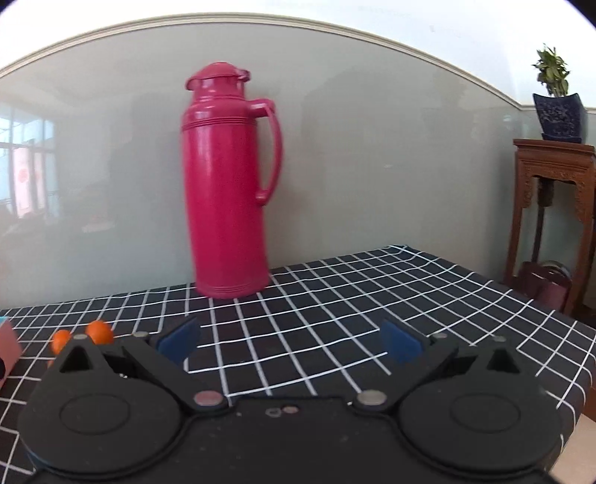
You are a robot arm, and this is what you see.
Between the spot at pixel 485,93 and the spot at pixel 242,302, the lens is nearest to the spot at pixel 242,302.
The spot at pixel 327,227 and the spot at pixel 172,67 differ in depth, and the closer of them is the spot at pixel 172,67.
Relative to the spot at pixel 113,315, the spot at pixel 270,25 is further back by 7.4cm.
